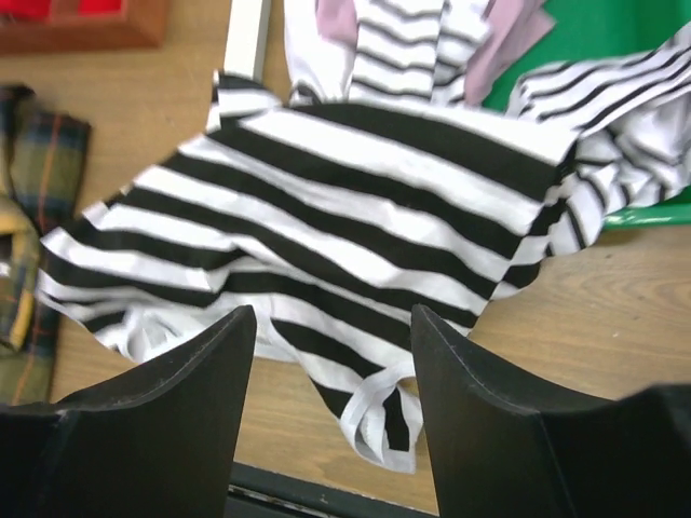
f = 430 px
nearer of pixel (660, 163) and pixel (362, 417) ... pixel (660, 163)
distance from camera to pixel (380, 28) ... 11.1 inches
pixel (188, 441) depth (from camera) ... 3.5 inches
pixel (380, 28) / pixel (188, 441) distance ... 11.0 inches
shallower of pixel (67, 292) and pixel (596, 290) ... pixel (596, 290)
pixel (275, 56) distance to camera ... 15.4 inches
